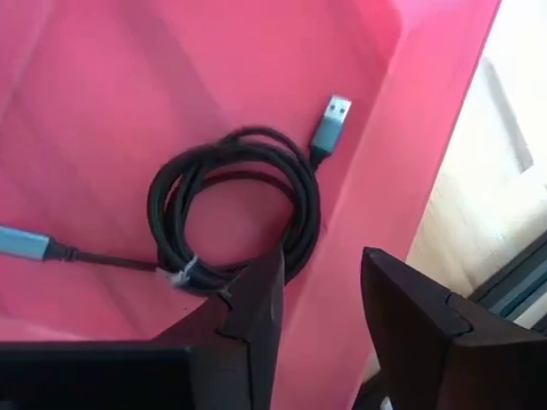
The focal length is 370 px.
end effector lateral offset to the pink bin at pixel (68,91): 11.8 centimetres left
the pink bin at pixel (68,91) distance along gripper axis: 8.6 centimetres
